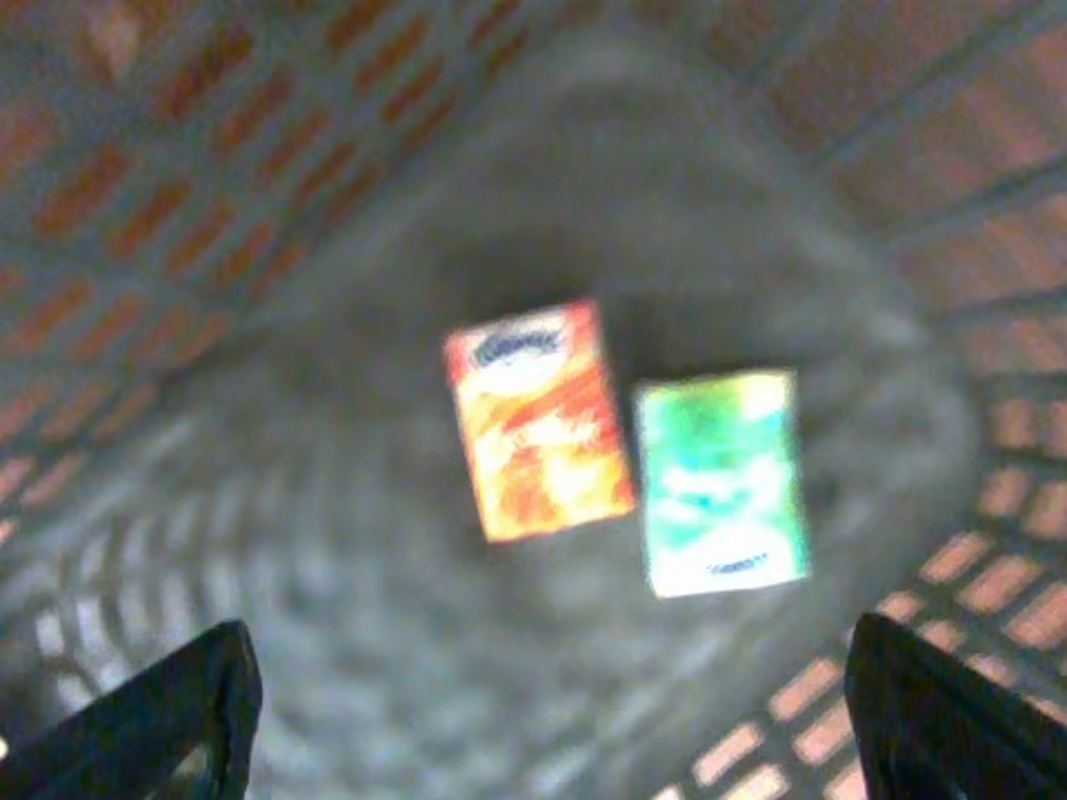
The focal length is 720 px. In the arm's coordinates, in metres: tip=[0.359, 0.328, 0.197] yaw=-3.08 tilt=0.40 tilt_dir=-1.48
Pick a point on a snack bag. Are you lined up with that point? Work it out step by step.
Snack bag: pixel (523, 363)
Going straight down, the gripper lands at: (559, 479)
Error right in the picture ~ -0.013 m
Error up in the picture ~ 0.038 m
Picture right, in the arm's axes = (cos(yaw), sin(yaw)) = (cos(-3.08), sin(-3.08)) = (-0.998, -0.062)
Picture up, in the arm's axes = (-sin(yaw), cos(yaw)) = (0.062, -0.998)
Move = error right * picture right + error up * picture up = -0.013 * (-0.998, -0.062) + 0.038 * (0.062, -0.998) = (0.015, -0.037) m
New position = tip + move = (0.359, 0.328) + (0.015, -0.037) = (0.374, 0.291) m
Distance to move = sqrt(0.015**2 + (-0.037)**2) = 0.040 m
Lined up (within 0.02 m)? 0.040 >= 0.02, so no
